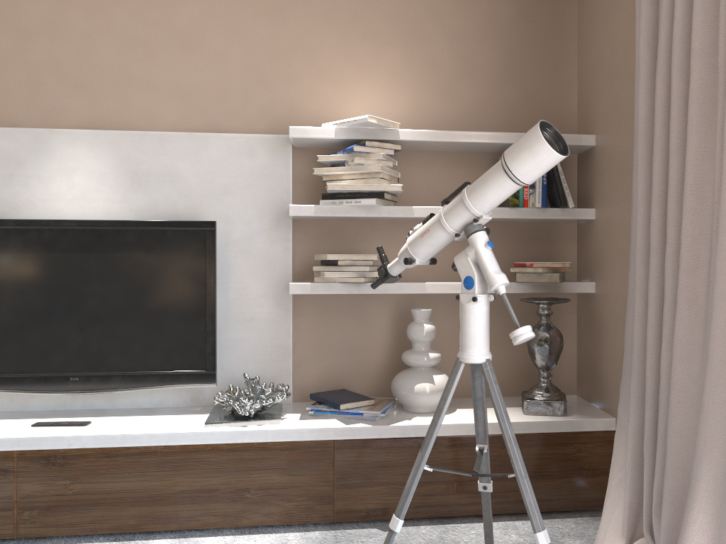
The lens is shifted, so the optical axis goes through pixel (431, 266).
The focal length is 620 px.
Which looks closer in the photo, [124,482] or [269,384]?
[124,482]

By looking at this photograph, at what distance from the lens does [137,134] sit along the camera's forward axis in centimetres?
269

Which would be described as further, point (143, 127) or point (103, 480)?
point (143, 127)

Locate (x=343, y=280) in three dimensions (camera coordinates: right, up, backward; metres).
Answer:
(-0.37, -0.06, -2.62)

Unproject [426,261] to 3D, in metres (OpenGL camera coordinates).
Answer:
(-0.02, 0.01, -1.98)

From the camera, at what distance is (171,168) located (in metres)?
2.71

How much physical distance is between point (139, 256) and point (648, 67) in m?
2.07

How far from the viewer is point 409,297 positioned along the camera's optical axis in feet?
9.49

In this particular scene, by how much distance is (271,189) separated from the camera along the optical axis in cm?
277

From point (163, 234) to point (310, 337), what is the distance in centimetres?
77

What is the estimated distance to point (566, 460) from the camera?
252 centimetres

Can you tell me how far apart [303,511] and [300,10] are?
214 centimetres

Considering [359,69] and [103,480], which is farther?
[359,69]

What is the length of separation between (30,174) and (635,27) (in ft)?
8.20

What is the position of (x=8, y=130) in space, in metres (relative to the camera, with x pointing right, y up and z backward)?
(-1.78, 0.57, -2.63)

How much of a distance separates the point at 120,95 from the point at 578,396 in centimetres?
248

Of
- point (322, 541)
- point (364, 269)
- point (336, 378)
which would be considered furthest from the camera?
point (336, 378)

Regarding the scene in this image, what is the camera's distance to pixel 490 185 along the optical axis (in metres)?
1.74

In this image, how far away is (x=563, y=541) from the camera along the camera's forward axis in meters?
2.29

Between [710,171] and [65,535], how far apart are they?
2.50m

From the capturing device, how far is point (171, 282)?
2.58 metres

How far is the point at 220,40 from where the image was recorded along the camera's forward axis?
9.11 ft

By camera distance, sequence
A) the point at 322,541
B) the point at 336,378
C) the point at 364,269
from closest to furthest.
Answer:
the point at 322,541 → the point at 364,269 → the point at 336,378
